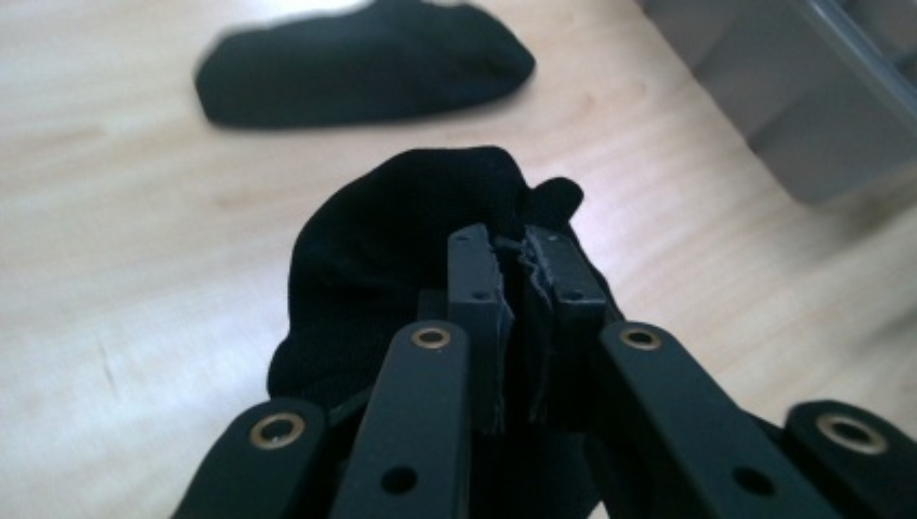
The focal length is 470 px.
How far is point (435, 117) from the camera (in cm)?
25.3
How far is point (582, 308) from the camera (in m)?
0.078
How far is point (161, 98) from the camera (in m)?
0.222
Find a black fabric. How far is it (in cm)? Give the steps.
Pixel: (409, 59)
Edges: (195, 84), (519, 43)
Size in pixels = sqrt((519 - 195)^2 + (84 - 43)^2) = 327 px
Physical size: about 17.7 cm
Depth = focal length * physical size / size in pixels = 470 * 17.7 / 327 = 25.4 cm
